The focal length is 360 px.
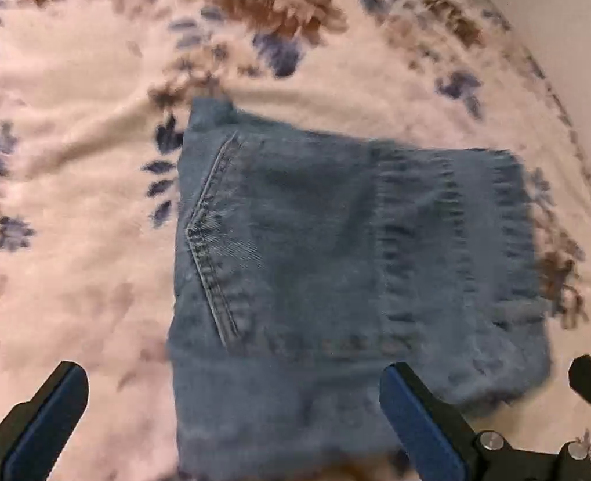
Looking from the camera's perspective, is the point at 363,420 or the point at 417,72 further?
the point at 417,72

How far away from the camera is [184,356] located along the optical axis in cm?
18.1

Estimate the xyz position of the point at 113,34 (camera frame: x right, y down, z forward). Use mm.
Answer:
(-174, -215, 284)

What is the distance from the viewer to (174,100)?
0.27 metres

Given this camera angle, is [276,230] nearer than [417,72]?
Yes

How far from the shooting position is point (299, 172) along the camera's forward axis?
23.0 centimetres

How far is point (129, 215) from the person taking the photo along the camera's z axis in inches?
9.19

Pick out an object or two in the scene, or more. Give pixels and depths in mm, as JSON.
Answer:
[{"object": "bed", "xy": [26, 127], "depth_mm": 234}]

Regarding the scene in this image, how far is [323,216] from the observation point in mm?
223

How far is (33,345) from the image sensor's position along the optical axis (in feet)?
0.61

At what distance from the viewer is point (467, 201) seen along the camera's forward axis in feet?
0.81

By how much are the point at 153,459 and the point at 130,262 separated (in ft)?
0.44

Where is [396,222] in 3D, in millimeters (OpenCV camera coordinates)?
(69, -13, 234)

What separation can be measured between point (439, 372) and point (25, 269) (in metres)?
0.29

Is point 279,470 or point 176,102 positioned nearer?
point 279,470

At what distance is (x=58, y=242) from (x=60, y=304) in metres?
0.05

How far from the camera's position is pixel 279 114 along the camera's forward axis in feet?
0.94

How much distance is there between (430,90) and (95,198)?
0.34 m
